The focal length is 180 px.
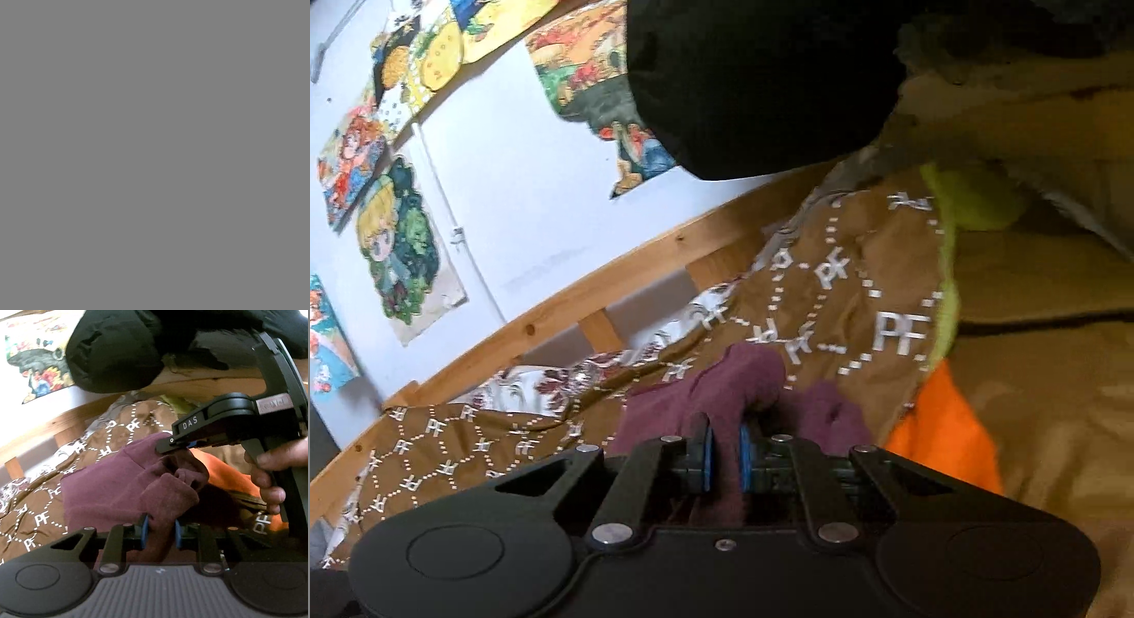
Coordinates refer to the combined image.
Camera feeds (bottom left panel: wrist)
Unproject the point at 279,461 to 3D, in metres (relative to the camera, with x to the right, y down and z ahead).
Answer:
(0.103, -0.004, 0.119)

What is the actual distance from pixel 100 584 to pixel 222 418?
0.419 feet

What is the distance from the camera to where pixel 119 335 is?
0.303 meters

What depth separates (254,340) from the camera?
27.6 centimetres

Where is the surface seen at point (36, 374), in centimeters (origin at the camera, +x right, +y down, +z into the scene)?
(-41.0, -31.6, 45.4)

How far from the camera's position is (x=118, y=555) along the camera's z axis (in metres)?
0.068

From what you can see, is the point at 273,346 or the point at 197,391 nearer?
the point at 273,346

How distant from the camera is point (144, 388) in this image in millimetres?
657

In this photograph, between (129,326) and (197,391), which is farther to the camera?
(197,391)

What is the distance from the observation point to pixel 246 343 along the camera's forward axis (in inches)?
11.49

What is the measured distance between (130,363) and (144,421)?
0.488 ft

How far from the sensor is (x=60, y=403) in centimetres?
54.4

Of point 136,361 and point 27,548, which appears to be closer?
point 27,548

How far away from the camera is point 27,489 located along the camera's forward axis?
1.174ft

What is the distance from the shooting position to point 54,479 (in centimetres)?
38.4

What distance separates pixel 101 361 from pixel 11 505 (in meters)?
0.406

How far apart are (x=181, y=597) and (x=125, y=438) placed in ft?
1.358
